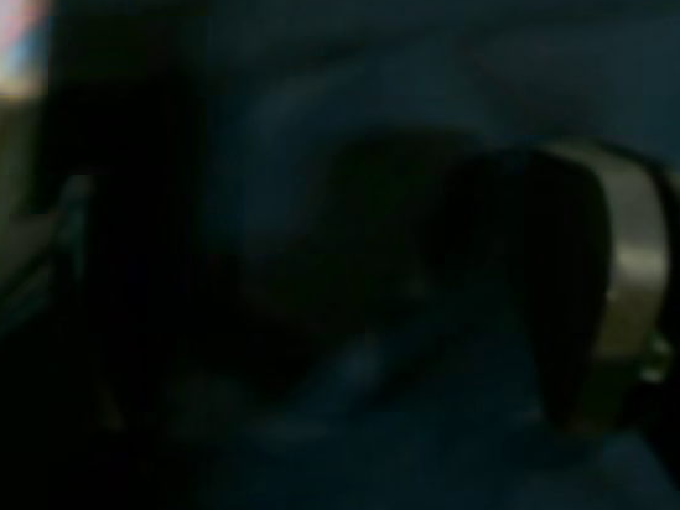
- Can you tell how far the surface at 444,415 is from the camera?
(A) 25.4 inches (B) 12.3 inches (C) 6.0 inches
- (C)
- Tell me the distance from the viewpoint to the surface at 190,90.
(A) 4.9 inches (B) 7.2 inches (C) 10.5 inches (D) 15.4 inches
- (A)
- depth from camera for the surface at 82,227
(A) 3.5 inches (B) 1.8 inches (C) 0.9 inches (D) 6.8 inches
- (A)
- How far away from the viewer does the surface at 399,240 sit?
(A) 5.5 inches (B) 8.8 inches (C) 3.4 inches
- (A)
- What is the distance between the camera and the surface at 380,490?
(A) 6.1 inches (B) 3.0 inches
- (A)
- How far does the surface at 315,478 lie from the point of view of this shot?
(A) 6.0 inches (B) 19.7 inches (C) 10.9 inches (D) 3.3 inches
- (A)
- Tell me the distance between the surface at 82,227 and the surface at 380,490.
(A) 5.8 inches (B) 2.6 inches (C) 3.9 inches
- (C)
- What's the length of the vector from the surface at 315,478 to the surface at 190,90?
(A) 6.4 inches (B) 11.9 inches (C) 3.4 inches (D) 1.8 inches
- (C)
